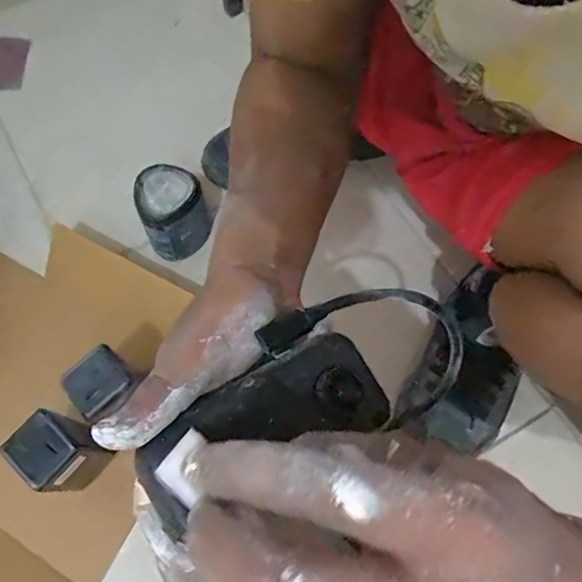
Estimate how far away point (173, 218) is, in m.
0.55
